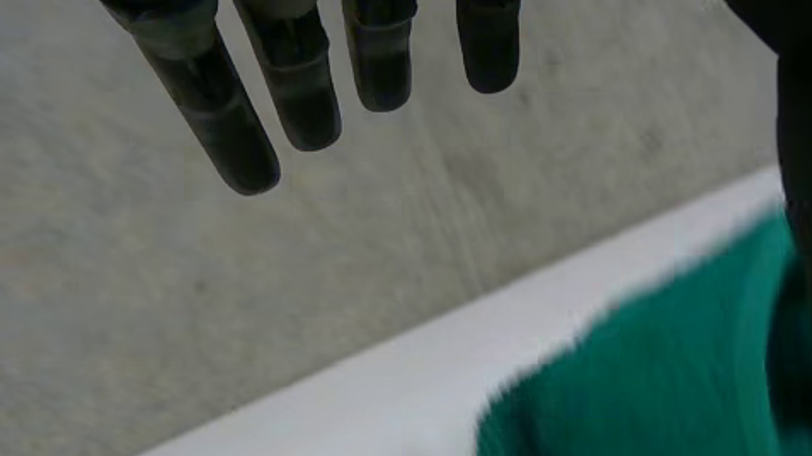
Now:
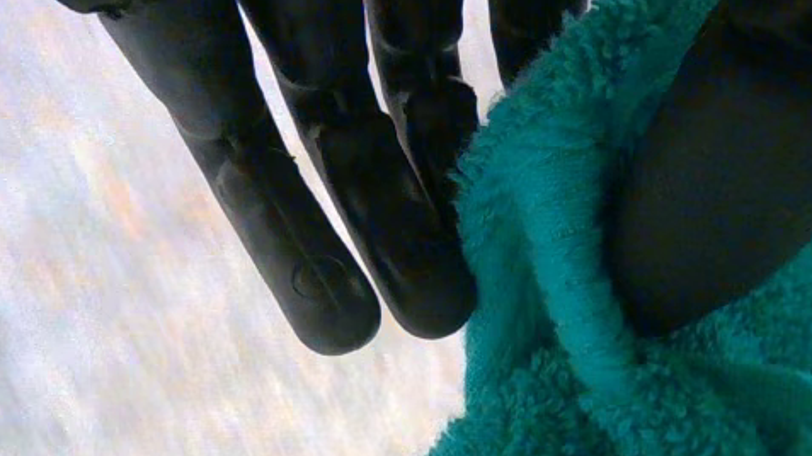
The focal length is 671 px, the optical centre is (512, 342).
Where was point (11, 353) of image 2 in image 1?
out of view
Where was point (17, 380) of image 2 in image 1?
out of view
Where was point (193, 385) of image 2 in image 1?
out of view
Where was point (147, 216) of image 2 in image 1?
out of view
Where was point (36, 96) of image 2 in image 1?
out of view
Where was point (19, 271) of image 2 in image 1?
out of view
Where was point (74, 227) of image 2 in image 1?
out of view
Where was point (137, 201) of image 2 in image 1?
out of view
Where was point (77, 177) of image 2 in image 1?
out of view
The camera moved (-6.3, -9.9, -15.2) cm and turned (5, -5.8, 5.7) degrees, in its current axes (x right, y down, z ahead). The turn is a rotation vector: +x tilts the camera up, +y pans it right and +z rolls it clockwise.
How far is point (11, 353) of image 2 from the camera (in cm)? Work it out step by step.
Same point in image 1: out of view, so can't triangulate
Depth by eye: about 57.9 cm
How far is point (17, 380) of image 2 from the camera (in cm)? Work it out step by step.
Same point in image 1: out of view, so can't triangulate
Depth by eye: about 58.2 cm
